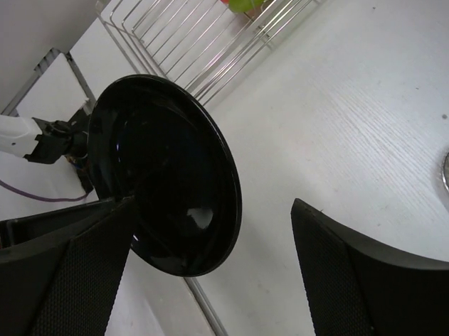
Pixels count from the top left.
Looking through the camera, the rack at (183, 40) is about 601 millimetres away.
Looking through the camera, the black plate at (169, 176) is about 210 millimetres away.
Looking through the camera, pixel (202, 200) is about 196 millimetres away.
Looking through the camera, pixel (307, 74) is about 483 millimetres away.
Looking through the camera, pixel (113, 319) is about 578 millimetres away.
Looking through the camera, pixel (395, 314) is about 60 millimetres away.
